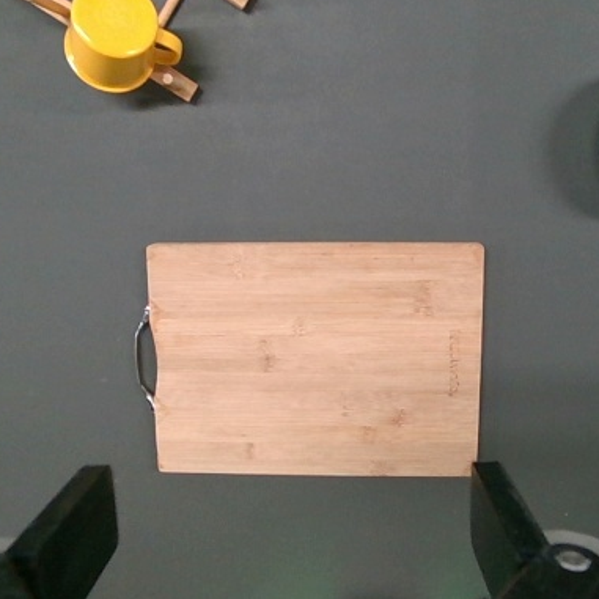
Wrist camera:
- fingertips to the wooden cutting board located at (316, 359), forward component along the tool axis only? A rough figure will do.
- 17 in
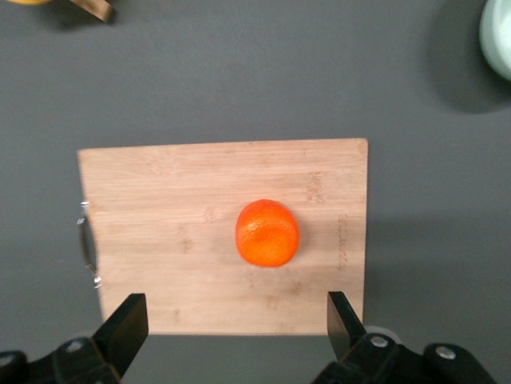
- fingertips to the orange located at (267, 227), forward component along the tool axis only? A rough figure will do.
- 6 in
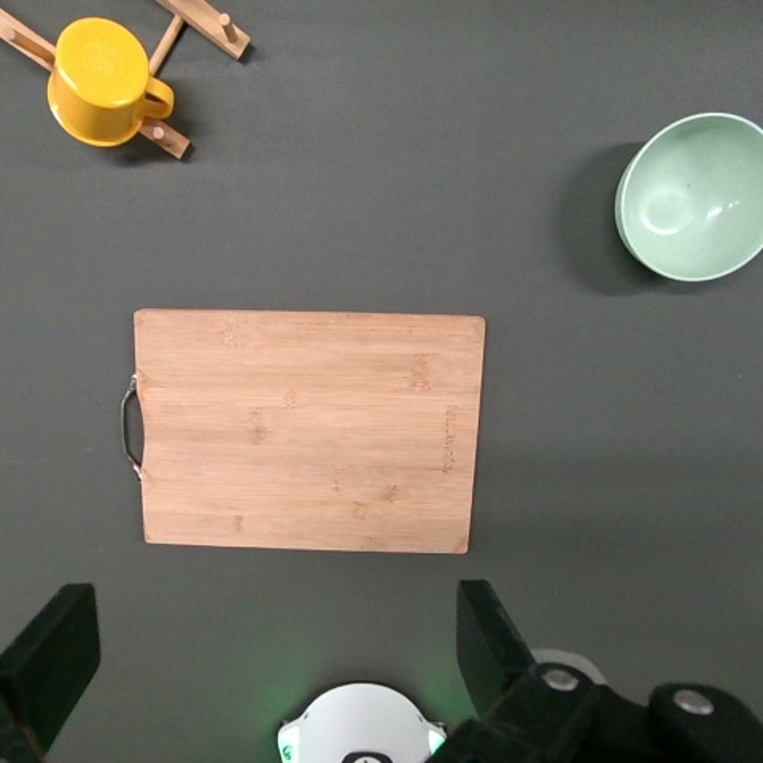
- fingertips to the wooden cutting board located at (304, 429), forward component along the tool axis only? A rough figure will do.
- 17 in
